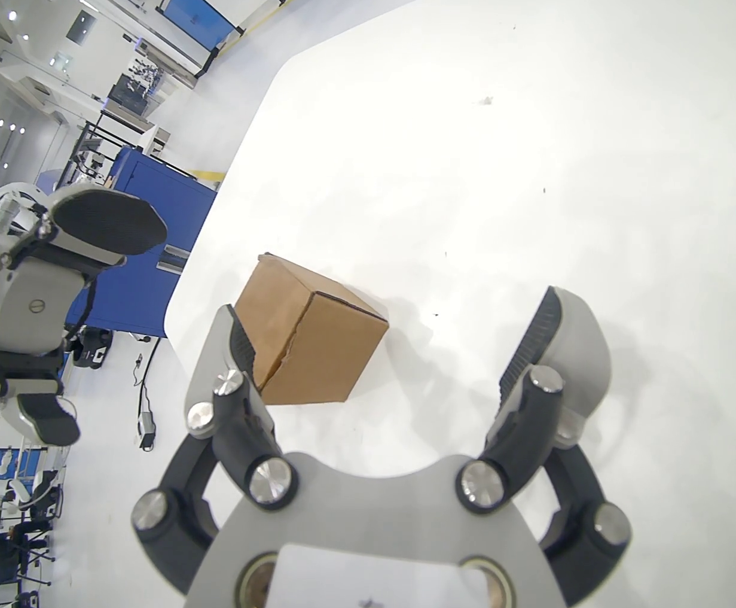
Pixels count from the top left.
From where the picture was taken, the carton @ (311, 339) is about 7 inches away.
From where the picture was taken, the surface at (555, 253) is about 7 inches away.
From where the picture was taken, the surface at (561, 257) is about 7 inches away.
From where the picture was taken, the surface at (109, 200) is about 6 inches away.
